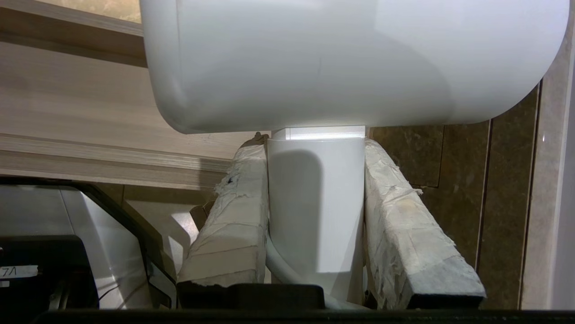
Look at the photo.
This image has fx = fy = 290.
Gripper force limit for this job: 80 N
How much distance separates the camera from the small white paper label at (18,272)? Answer in a sentence.
Answer: The camera is 502 millimeters from the small white paper label at (18,272).
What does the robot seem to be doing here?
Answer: Gripping part of a white object
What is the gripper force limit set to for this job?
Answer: 80 N
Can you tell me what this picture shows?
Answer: Two gripper fingers wrapped in worn, pale tape sit on either side of the narrow part of a smooth white object with a wide rounded section, with brown tiles and pale wood-look surfaces around it.
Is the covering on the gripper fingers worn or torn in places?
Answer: Yes, the pale wrapping looks ragged and torn in places.
